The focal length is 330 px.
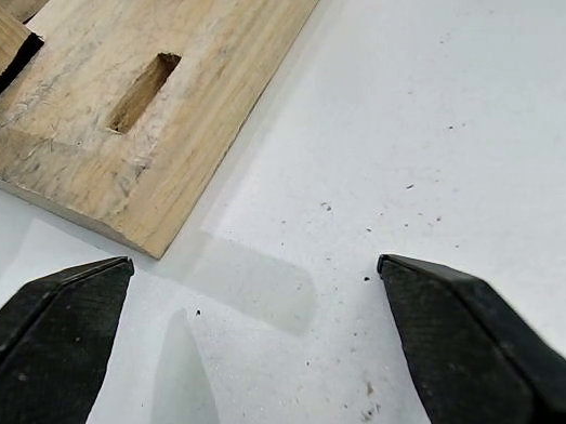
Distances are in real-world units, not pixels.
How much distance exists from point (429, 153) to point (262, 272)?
6.7 centimetres

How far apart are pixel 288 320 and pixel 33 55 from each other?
0.169 meters

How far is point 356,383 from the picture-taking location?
8.4 centimetres

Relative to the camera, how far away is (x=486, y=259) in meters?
0.094

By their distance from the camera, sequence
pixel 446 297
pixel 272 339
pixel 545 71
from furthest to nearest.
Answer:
1. pixel 545 71
2. pixel 272 339
3. pixel 446 297

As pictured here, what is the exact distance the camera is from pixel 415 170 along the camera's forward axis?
0.112 meters

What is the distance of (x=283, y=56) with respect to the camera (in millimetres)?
151

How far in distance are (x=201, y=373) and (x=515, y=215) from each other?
102mm

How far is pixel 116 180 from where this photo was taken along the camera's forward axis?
102mm

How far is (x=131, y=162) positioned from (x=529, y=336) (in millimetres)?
108

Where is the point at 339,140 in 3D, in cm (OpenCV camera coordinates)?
(2.0, -2.6, 12.4)

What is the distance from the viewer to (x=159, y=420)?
0.090 meters

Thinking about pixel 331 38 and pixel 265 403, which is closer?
pixel 265 403

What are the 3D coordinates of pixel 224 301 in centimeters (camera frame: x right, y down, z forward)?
(-1.9, 2.9, 10.4)

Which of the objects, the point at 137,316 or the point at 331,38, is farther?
the point at 331,38

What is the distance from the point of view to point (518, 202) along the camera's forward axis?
0.330 feet

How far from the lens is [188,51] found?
0.407 feet

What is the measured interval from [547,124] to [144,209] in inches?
5.09

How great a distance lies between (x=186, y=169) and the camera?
4.58 inches

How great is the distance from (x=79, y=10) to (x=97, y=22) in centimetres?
2.3

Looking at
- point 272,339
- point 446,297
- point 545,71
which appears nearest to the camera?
point 446,297

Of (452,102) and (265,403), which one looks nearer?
(265,403)

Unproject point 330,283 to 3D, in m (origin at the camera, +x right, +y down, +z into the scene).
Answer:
(0.014, 0.022, 0.100)
